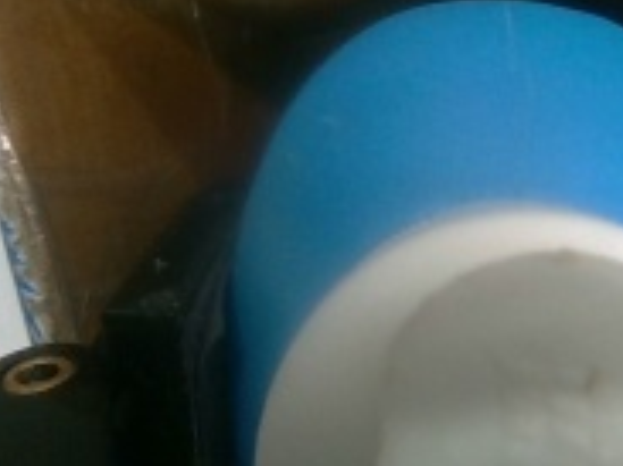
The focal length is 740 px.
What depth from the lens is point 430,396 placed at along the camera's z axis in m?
0.059

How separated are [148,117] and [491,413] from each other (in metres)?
0.087

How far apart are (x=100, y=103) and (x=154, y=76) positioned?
21 millimetres

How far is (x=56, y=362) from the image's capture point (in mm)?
74

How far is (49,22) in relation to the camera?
0.104 m

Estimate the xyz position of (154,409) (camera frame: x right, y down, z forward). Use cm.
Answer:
(-1.5, 1.7, 7.5)

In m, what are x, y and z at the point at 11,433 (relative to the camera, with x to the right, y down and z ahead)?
(-0.025, 0.017, 0.066)

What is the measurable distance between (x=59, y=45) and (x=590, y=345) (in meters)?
0.083

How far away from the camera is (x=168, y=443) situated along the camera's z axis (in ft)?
0.251

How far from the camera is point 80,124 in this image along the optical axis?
4.21 inches

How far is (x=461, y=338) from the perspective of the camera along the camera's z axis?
2.31 inches

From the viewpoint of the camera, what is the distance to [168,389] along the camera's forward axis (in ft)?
0.244

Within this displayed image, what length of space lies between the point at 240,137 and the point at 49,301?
8.6cm

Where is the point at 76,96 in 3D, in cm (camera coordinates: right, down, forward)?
(-3.3, -1.9, 10.7)

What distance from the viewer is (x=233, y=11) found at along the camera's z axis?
0.168 m

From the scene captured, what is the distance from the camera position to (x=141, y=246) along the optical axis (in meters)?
0.096

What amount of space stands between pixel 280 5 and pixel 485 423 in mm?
137
